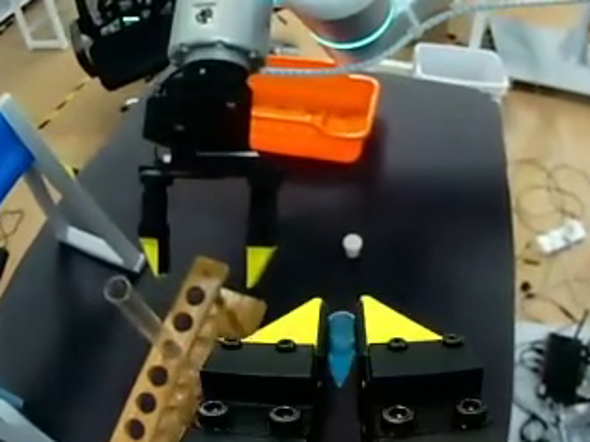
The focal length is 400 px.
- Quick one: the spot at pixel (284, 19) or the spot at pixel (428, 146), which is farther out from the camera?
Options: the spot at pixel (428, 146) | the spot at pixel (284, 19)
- the spot at pixel (284, 19)
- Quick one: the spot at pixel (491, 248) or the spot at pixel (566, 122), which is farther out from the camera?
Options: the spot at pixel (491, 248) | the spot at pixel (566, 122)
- the spot at pixel (566, 122)
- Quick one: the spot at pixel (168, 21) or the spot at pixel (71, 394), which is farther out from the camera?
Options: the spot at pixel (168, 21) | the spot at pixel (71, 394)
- the spot at pixel (168, 21)
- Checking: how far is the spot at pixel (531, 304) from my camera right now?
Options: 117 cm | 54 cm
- 117 cm
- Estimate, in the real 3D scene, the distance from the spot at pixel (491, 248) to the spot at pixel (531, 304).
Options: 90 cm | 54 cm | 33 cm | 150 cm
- 90 cm
